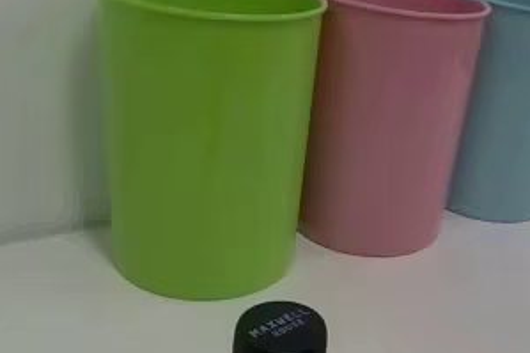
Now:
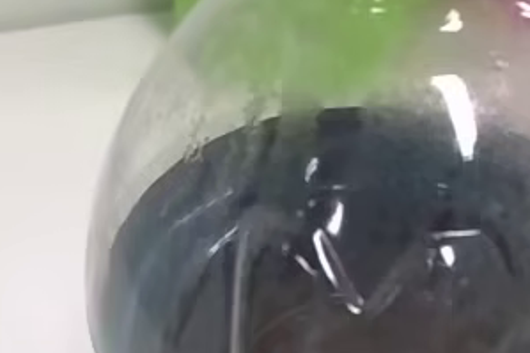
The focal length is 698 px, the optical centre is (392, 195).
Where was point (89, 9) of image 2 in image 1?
[44, 227]
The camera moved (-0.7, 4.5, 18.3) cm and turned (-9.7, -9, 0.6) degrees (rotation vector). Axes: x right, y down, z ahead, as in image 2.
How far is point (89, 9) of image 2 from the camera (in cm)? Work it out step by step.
Same point in image 1: (44, 227)
Lens distortion: small
With the camera's turn undone = (44, 227) rotated by (9.7, 9, -0.6) degrees = (170, 113)
Shift in y = 113 - 9 = 104 px
Pixels from centre = 113 - 195 = -82 px
Depth = (focal length · move down - pixels from centre · move ahead) / shift = (698 · 4.5 - (-82) · 18.3) / 104 = (3141 - (-1500.6)) / 104 = 4641.6 / 104 = 44.6 cm
